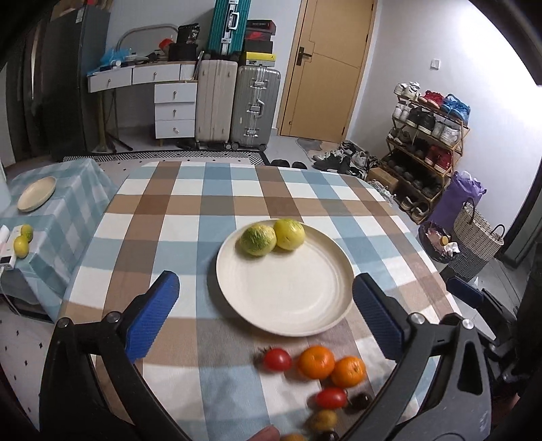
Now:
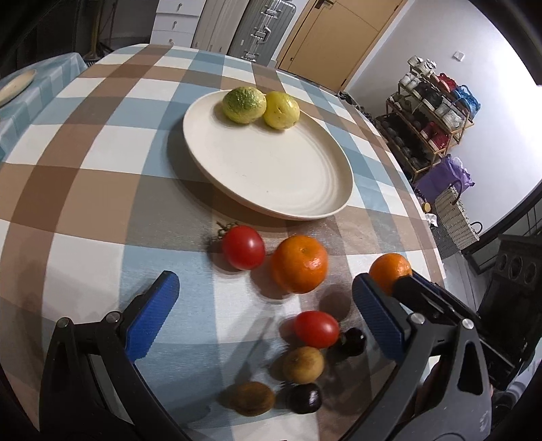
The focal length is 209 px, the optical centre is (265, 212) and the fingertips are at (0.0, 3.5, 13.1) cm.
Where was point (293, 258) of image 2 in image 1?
[309, 364]
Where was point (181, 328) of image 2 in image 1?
[245, 411]
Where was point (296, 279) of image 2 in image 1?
[312, 374]
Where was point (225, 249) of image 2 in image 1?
[265, 363]
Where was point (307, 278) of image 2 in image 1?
[319, 372]
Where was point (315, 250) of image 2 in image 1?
[323, 356]
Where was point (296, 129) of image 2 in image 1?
[304, 243]
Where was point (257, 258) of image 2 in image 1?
[286, 365]
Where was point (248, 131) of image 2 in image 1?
[266, 261]
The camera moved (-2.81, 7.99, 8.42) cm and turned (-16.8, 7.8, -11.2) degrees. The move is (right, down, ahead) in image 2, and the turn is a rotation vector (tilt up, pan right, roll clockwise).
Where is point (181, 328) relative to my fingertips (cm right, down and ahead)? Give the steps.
Same point in image 1: (245, 411)
Lens distortion: too large to triangulate
Depth by eye ≈ 12.1 cm
Right of the camera ≈ -5.9 cm
Down from the camera ≈ 8.1 cm
Offset = (right, down, depth) - fingertips = (-5.9, 8.1, 12.1) - (0.0, 3.5, 13.1) = (-5.9, 4.6, -1.0) cm
Is that point where the fingertips would close? no
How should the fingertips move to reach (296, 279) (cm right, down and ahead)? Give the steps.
Same point in image 1: (312, 374)
Lens distortion: too large to triangulate
Depth by eye ≈ 14.5 cm
Right of the camera ≈ 2.3 cm
Down from the camera ≈ 4.8 cm
Offset = (right, down, depth) - fingertips = (2.3, 4.8, 14.5) - (0.0, 3.5, 13.1) = (2.3, 1.3, 1.4) cm
Is that point where the fingertips would close? maybe
